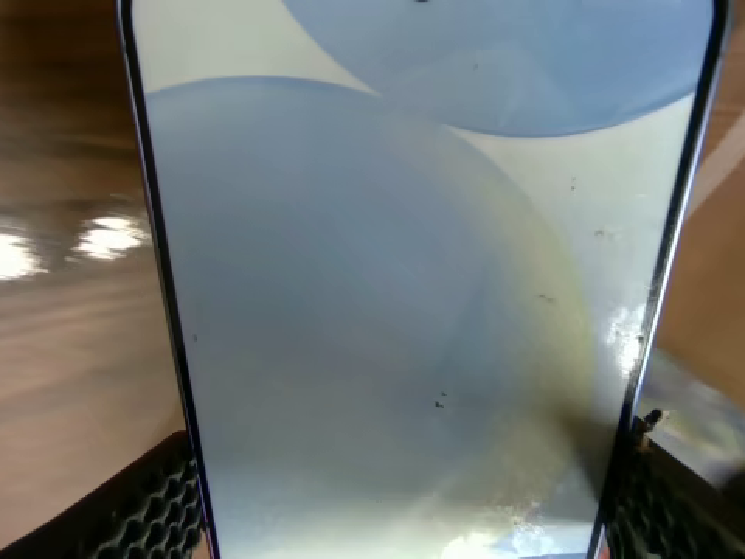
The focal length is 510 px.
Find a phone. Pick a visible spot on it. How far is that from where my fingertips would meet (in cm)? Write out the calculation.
Where the fingertips would meet: pixel (379, 458), depth ≈ 9.5 cm
Phone: pixel (419, 156), depth ≈ 6.8 cm
Ahead = object depth − fingertip depth = 6.8 − 9.5 = -2.7 cm
Right of the fingertips ≈ 0.6 cm
Down from the fingertips ≈ -5.1 cm
Total distance = √(ahead² + right² + down²) = √((-2.7)² + 0.6² + (-5.1)²) = 5.8 cm
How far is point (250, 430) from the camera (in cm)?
8.4
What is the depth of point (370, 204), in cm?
7.1
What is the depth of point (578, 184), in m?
0.070
